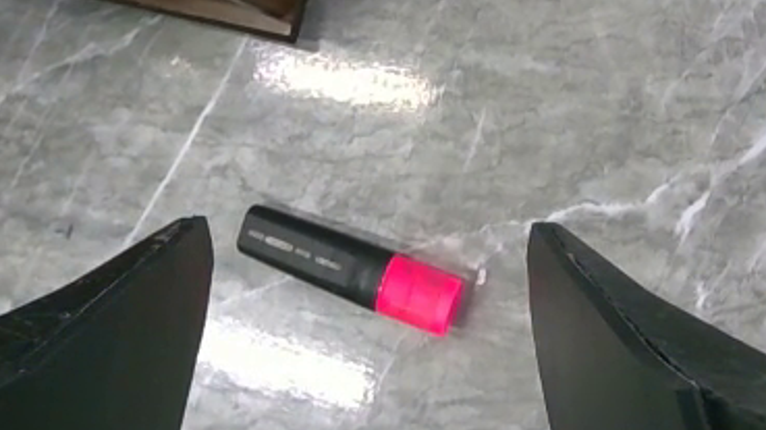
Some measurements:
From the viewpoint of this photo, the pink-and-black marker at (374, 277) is 35.5 cm away.
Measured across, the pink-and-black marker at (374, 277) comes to 2.6 cm.
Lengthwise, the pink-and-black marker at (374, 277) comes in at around 10.5 cm.
